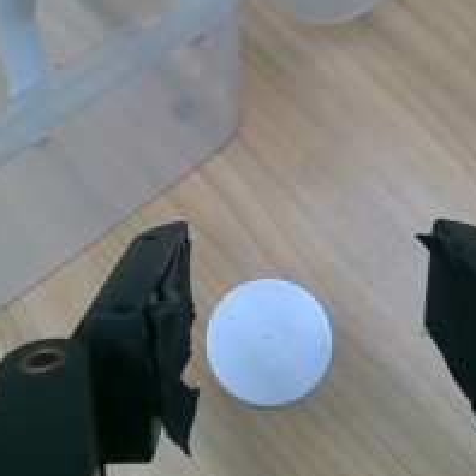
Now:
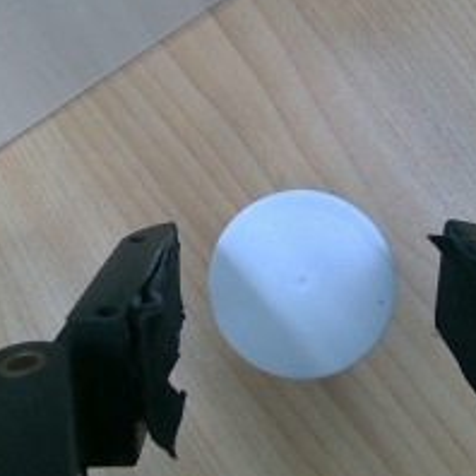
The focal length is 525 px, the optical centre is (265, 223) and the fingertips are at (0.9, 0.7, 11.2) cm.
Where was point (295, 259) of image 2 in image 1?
[263, 323]
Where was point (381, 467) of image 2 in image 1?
out of view
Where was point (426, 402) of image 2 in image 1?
[383, 443]
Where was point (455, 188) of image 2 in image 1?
[384, 276]
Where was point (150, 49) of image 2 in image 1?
[154, 197]
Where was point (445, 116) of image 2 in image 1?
[370, 226]
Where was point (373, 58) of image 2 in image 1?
[314, 190]
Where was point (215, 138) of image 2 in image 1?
[204, 256]
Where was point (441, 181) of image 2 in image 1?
[372, 272]
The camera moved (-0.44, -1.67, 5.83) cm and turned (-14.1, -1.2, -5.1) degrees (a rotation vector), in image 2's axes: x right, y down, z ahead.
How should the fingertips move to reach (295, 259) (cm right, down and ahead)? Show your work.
Same point in image 1: (263, 323)
Lens distortion: small
Corrected for the turn = (263, 323) rotated by (14.1, 1.2, 5.1) degrees = (271, 193)
Parallax in y = 193 - 259 = -66 px
Pixels from centre = 193 - 223 = -30 px
Depth = (focal length · move down - pixels from centre · move ahead) / parallax = (525 · (-1.67) - (-30) · 5.83) / (-66) = (-876.75 - (-174.9)) / (-66) = -701.85 / (-66) = 10.6 cm
Right of the camera = (x - centre x) · depth / focal length = (295 - 265) · 10.6 / 525 = 0.6 cm
Down from the camera = (y - centre y) · depth / focal length = (259 - 223) · 10.6 / 525 = 0.7 cm
From the fingertips = (right, down, depth) - fingertips = (0.6, 0.7, 10.6) - (0.9, 0.7, 11.2) = (-0.3, 0.0, -0.6) cm
Would closing now pinch that exact spot? yes
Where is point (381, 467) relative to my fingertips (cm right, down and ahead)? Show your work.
Same point in image 1: out of view, so can't triangulate
Depth by eye ≈ 15.6 cm
Right of the camera = (x - centre x) · depth / focal length = (381 - 265) · 15.6 / 525 = 3.4 cm
Down from the camera = (y - centre y) · depth / focal length = (467 - 223) · 15.6 / 525 = 7.3 cm
From the fingertips = (right, down, depth) - fingertips = (3.4, 7.3, 15.6) - (0.9, 0.7, 11.2) = (2.5, 6.6, 4.4) cm
Would closing now pinch that exact spot? no
